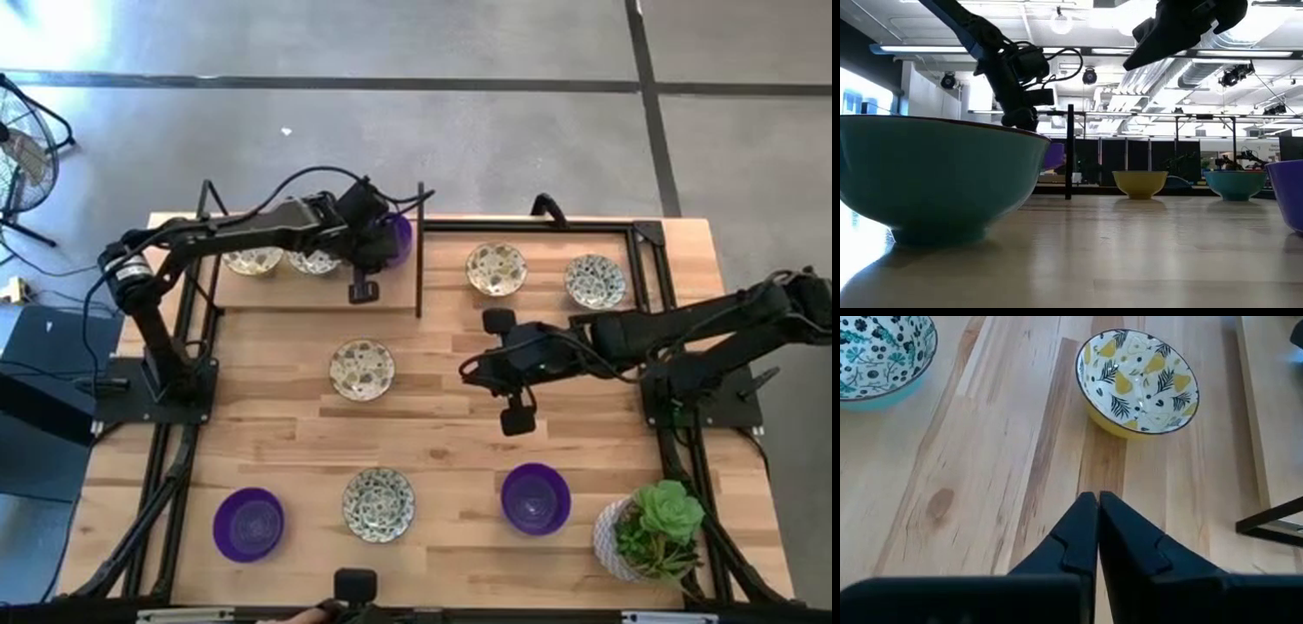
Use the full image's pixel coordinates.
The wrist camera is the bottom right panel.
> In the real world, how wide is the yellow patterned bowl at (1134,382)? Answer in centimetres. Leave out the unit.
10
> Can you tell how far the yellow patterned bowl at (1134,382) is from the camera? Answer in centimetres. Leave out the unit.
36
